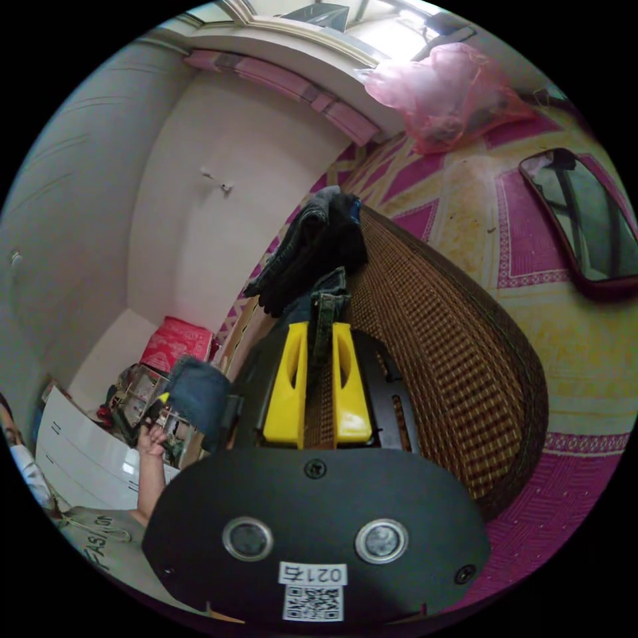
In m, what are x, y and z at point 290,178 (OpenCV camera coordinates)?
(-0.359, -1.664, 1.777)

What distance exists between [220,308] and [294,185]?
2.34 meters

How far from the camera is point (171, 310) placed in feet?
9.96

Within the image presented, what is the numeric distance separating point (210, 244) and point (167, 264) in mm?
947

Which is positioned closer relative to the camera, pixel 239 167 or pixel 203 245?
pixel 239 167

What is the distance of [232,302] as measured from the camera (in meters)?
3.00

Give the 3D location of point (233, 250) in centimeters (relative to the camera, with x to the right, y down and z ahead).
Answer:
(-124.4, -102.9, 238.5)

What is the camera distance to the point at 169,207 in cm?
180.2

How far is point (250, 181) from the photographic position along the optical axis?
1.77 metres

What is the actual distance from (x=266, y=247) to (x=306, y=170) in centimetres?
111.7

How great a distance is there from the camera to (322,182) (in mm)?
1785

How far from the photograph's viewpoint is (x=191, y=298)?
289.8 centimetres

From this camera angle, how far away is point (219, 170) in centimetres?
161.9

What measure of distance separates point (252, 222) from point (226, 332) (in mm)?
2221

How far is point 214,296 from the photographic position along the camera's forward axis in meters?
2.91

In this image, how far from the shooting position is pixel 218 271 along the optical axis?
259.0 cm

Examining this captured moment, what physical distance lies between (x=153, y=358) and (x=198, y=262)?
1960 millimetres

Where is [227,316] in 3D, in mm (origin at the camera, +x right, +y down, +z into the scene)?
(-1718, -151, 3204)

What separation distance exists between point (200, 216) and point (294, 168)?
1.39m
